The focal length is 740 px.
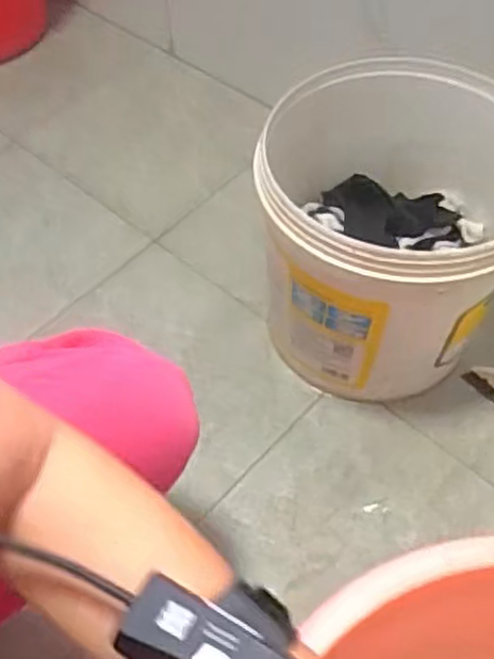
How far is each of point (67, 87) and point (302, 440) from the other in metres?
0.696

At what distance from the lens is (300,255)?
65.1 centimetres

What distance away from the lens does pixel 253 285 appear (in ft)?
2.970

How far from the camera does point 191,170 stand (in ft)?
3.390

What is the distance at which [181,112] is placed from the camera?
110.7 cm

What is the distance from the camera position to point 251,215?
93.9 cm

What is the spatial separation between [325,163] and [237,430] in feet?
1.118

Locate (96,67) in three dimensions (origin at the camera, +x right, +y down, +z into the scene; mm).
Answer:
(-248, -431, 1194)

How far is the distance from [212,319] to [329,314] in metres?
0.210

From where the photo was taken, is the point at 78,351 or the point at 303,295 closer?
the point at 78,351

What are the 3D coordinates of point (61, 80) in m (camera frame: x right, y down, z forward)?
(-0.297, -0.398, 1.154)

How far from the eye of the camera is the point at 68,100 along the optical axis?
3.687 feet

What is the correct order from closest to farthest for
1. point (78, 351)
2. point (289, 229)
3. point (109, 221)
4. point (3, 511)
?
point (3, 511), point (78, 351), point (289, 229), point (109, 221)

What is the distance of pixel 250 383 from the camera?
0.836 metres

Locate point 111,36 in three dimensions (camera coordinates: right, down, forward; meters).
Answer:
(-0.232, -0.502, 1.243)

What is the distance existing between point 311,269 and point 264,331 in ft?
0.769

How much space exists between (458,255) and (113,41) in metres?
0.859

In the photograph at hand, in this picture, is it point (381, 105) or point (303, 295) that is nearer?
point (303, 295)

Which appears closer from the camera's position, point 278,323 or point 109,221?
point 278,323

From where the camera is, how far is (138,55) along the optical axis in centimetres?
120.8

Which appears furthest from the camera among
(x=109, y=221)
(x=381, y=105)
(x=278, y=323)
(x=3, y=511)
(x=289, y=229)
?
(x=109, y=221)

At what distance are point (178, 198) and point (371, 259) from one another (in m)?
0.450

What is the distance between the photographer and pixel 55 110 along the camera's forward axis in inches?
43.74
